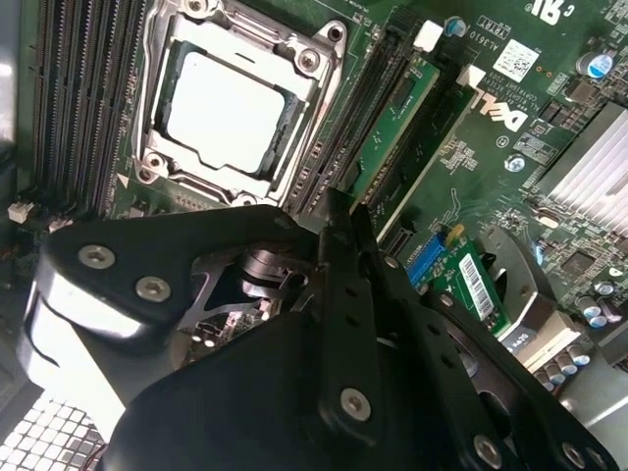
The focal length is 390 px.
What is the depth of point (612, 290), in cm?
19.5
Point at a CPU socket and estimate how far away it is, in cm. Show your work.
Pixel: (240, 90)
Edges: (142, 86), (322, 120)
Apparent size = √((322 - 142)² + (120 - 86)²) = 183 px
Real size ≈ 7.8 cm
Depth = focal length · real size / apparent size = 390 · 7.8 / 183 = 16.6 cm
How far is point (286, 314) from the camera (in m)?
0.090
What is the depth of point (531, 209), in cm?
17.4
